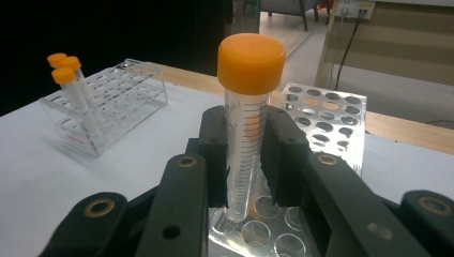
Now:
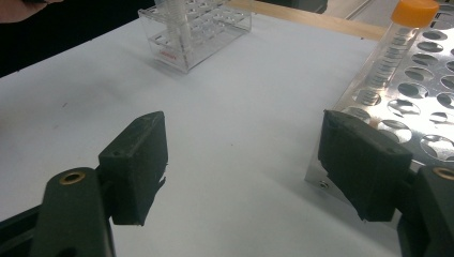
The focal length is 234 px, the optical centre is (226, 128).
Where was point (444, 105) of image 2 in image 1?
hidden
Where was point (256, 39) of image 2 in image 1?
[172, 112]
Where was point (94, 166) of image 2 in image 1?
out of view
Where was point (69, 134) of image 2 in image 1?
out of view
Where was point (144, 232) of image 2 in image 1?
out of view
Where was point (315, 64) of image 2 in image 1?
hidden
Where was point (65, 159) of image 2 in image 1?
out of view
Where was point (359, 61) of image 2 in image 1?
hidden
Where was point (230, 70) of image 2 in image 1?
[143, 149]
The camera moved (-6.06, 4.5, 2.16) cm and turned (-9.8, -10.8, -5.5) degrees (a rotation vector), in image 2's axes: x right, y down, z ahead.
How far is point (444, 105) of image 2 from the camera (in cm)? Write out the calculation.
In image 1: hidden, so can't triangulate
Estimated depth ~ 15.4 cm
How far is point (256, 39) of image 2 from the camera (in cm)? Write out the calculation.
In image 1: (172, 112)
Lens distortion: small
Without the rotation = (172, 112) rotated by (9.8, 10.8, 5.5) degrees = (220, 69)
Parallax in x = 220 - 256 = -36 px
Pixels from centre = 220 - 226 = -6 px
Depth = (focal length * move right - pixels from centre * move ahead) / parallax = (234 * (-6.06) - (-6) * 2.16) / (-36) = (-1418.04 - (-12.96)) / (-36) = -1405.08 / (-36) = 39.0 cm
